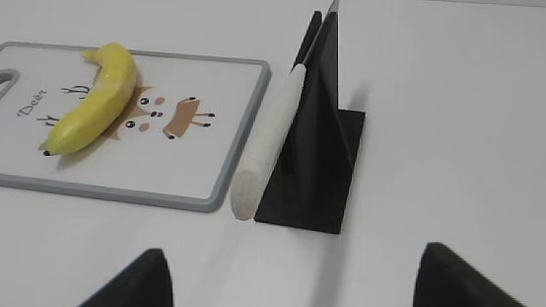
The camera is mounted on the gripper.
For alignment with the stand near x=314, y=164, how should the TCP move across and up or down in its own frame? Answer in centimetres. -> 2.2 cm to the right / 8.2 cm down.
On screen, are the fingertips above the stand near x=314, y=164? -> No.
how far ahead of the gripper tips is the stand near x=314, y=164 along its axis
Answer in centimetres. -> About 28.4 cm.
